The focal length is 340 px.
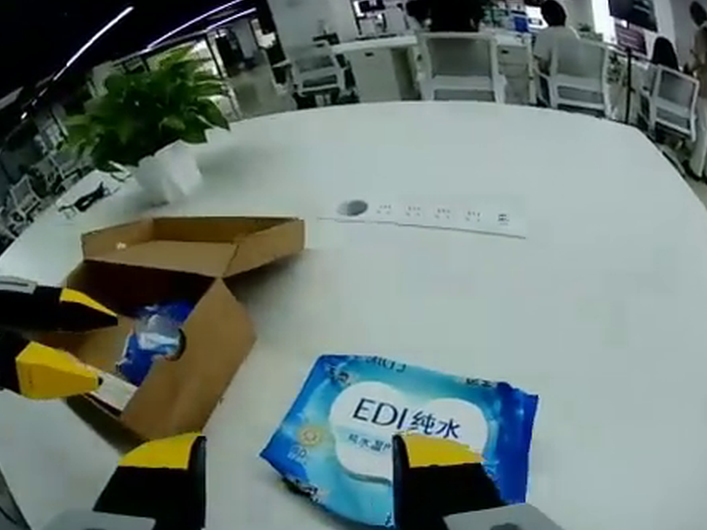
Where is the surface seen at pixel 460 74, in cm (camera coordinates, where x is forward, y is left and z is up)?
(170.1, -68.1, 113.5)

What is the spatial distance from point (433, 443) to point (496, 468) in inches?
4.92

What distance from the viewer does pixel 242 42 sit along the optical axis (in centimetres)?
482.7

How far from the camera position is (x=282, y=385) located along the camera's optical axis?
0.290m

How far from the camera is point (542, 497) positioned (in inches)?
6.90

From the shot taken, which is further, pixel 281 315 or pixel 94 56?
pixel 94 56

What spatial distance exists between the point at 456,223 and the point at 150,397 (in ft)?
1.296

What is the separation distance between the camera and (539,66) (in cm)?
186.3

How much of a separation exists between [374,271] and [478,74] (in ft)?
6.169

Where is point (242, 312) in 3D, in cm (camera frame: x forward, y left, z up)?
(31.0, 10.7, -4.6)

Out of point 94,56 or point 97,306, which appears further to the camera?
point 94,56

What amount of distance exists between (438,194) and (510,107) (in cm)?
52.6

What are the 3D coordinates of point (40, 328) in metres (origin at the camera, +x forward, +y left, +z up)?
(0.153, 0.214, -0.041)

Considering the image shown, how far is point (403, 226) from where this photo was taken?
1.442 feet

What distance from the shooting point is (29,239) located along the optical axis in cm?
88.7

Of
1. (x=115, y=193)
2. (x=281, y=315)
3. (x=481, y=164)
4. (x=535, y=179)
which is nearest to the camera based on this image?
(x=281, y=315)

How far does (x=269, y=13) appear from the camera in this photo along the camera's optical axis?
4434mm

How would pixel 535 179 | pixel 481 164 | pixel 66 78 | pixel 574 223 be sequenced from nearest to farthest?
pixel 574 223 < pixel 535 179 < pixel 481 164 < pixel 66 78

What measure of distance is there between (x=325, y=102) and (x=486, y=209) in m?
3.507

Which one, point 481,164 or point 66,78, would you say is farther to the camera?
point 66,78

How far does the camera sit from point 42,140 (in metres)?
3.758

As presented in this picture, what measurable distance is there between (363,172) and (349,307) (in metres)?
0.307

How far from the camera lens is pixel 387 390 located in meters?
0.231
